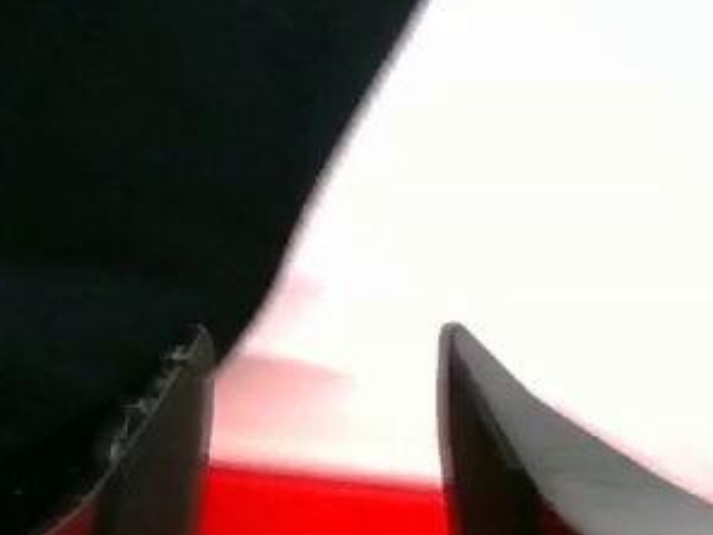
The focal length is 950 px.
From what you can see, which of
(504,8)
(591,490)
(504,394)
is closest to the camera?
(591,490)

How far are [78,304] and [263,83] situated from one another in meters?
0.053

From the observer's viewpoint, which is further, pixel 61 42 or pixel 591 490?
pixel 61 42

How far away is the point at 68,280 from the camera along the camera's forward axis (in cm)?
15.7

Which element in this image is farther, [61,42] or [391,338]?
[391,338]

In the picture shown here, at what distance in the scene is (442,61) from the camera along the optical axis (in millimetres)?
144

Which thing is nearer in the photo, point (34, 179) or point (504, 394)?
point (504, 394)

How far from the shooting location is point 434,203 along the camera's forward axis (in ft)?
0.538

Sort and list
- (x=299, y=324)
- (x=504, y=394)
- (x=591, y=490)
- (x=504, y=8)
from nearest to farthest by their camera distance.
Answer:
(x=591, y=490) → (x=504, y=394) → (x=504, y=8) → (x=299, y=324)

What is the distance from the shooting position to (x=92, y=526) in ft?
0.266

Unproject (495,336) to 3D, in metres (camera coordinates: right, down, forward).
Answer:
(0.028, 0.014, 0.191)

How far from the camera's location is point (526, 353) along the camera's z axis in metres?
0.197

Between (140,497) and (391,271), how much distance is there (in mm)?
83

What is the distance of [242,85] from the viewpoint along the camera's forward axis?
0.137 m

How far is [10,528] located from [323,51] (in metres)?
0.083

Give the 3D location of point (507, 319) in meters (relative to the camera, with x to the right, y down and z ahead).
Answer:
(0.030, 0.010, 0.188)

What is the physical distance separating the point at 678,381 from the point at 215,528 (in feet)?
0.345

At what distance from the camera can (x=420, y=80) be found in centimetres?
14.6

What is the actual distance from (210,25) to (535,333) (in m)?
0.097

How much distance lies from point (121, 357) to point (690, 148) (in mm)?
106

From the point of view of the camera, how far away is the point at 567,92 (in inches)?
5.99

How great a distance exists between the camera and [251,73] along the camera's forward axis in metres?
0.136

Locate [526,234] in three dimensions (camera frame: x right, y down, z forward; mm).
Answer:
(31, -6, 173)
